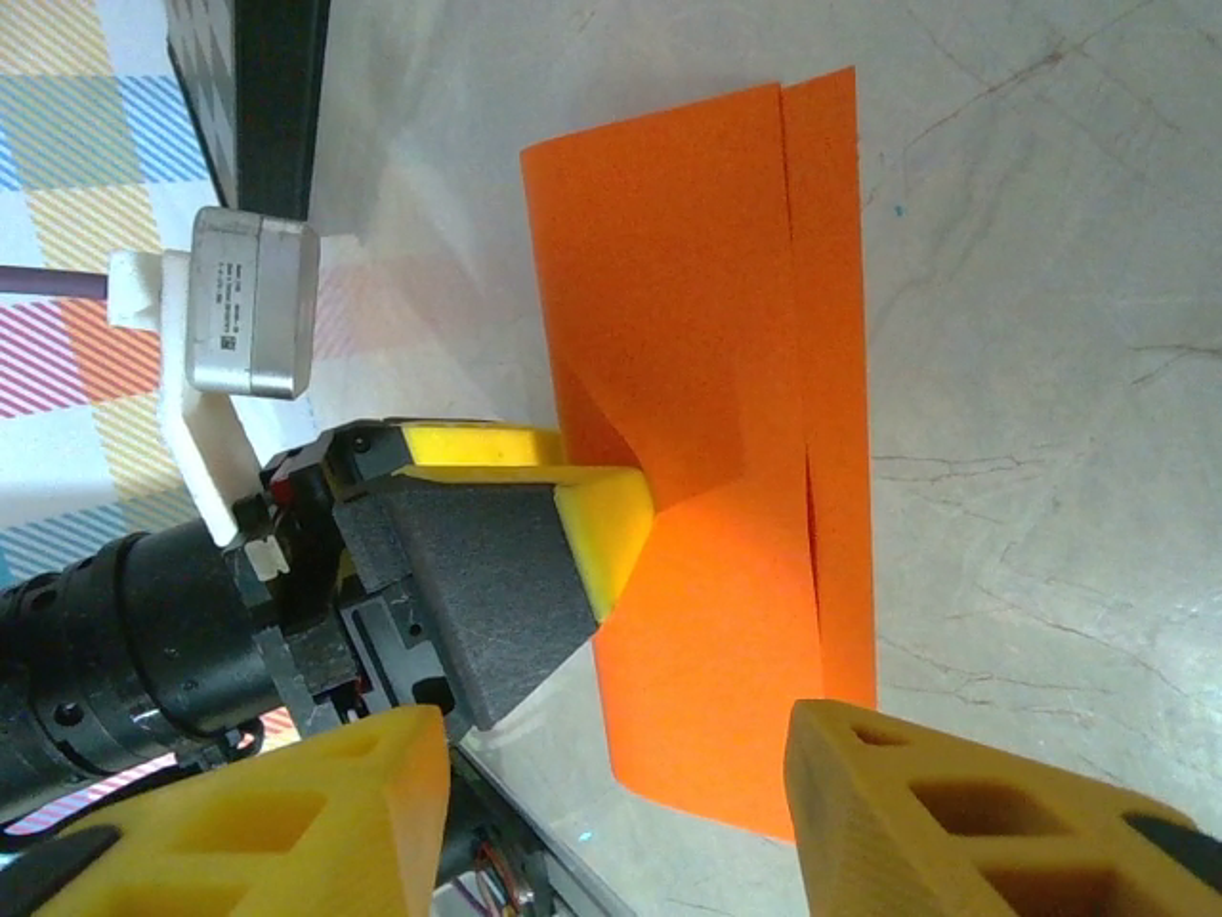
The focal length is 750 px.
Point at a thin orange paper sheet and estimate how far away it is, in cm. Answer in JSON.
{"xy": [676, 258], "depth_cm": 17.9}
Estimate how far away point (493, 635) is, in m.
0.166
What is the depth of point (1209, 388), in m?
0.104
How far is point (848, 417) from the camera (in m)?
0.158
